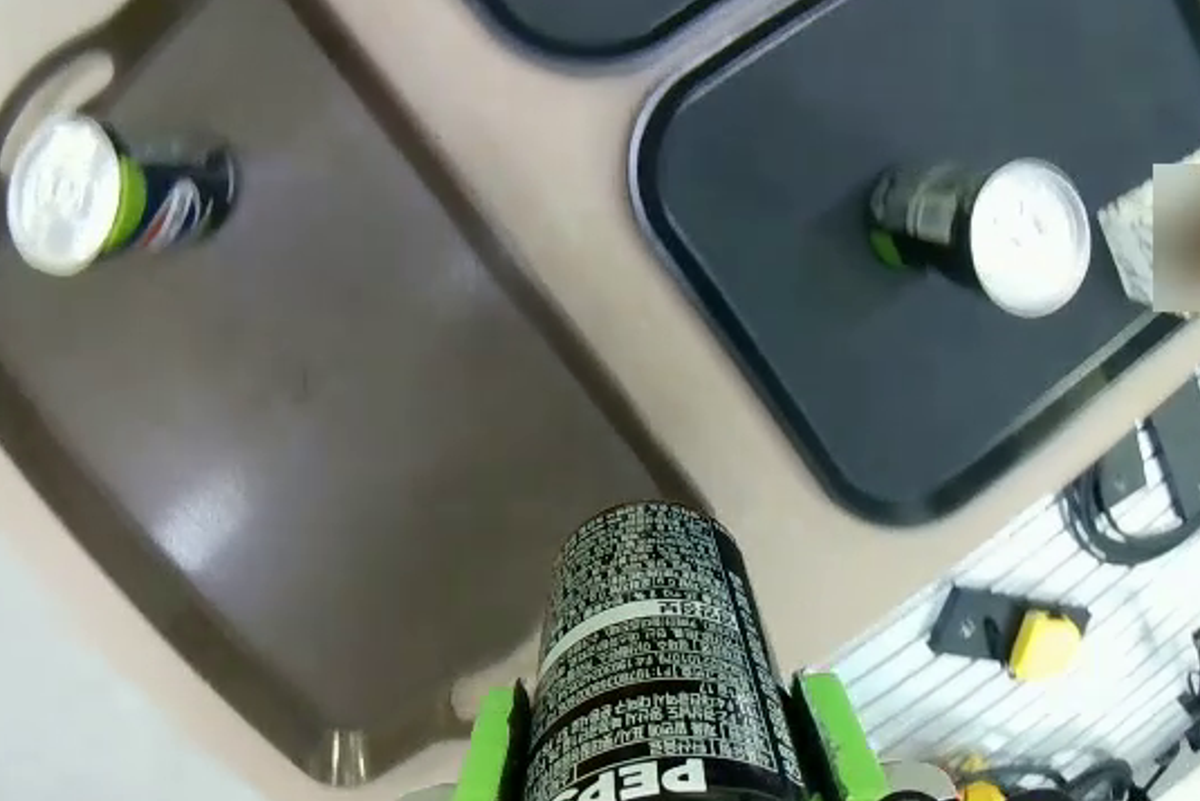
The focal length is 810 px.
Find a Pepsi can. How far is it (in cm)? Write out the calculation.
Location: (644, 701)
Endpoints: (525, 756), (795, 735)
Apparent size = √((795 - 525)² + (756 - 735)²) = 271 px
Physical size ≈ 4.2 cm
Depth = focal length × physical size / apparent size = 810 × 4.2 / 271 = 12.6 cm
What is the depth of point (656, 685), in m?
0.121
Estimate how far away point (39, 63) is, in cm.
25.3
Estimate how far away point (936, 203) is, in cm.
28.8
